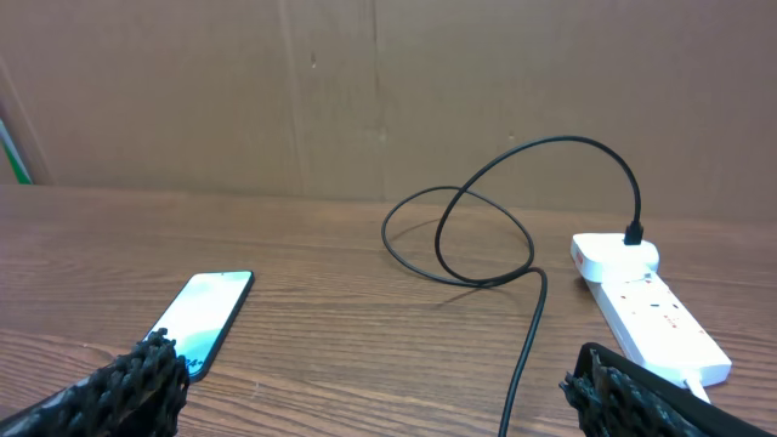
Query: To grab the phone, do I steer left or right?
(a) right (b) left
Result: b
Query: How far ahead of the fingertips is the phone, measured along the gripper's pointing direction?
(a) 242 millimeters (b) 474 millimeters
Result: a
